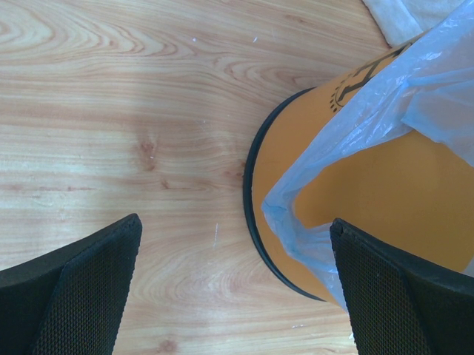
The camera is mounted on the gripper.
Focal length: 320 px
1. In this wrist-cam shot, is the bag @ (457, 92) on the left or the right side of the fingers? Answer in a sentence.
Horizontally, the bag @ (457, 92) is offset from the gripper to the right.
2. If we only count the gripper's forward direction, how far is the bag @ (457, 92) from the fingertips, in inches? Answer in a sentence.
The along-axis distance from the fingertips to the bag @ (457, 92) works out to 1.4 inches.
